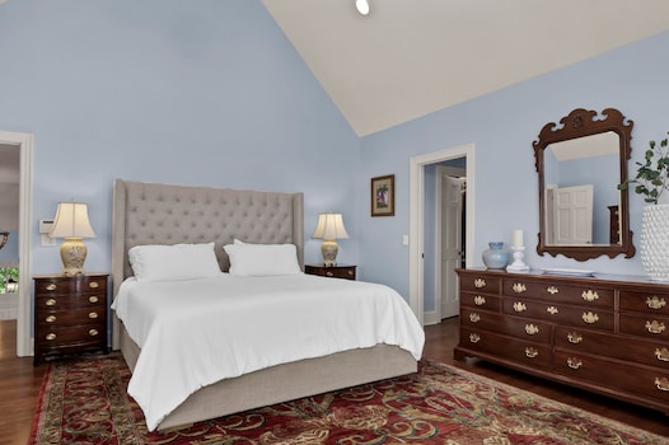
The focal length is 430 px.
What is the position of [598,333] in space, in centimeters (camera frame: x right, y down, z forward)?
(178, 76, 298)

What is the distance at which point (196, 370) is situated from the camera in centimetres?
233

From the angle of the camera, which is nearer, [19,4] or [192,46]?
[19,4]

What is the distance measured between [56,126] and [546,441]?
15.2 feet

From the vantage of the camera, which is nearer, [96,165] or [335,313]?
[335,313]

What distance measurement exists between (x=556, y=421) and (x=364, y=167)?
13.1ft

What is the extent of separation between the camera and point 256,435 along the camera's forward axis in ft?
7.60

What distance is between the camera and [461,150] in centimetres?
461

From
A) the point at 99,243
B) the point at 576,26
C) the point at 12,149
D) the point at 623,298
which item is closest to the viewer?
the point at 623,298

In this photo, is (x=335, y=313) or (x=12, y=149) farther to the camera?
(x=12, y=149)

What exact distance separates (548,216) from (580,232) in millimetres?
290

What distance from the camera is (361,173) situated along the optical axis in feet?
19.7

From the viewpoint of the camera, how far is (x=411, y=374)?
3.44m

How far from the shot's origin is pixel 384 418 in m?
2.58

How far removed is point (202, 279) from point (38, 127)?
2.09 metres

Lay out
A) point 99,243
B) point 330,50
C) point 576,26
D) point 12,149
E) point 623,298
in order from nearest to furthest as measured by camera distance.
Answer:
point 623,298 → point 576,26 → point 99,243 → point 330,50 → point 12,149

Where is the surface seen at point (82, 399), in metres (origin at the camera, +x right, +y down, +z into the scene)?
(-1.68, 1.18, 2.76)

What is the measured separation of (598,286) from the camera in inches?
118

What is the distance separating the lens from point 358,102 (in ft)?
18.3

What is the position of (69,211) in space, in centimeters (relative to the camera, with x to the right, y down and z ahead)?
(-236, -9, 375)

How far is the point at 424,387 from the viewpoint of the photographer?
3.17 m

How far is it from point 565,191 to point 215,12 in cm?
407

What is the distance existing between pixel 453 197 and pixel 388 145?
1320mm
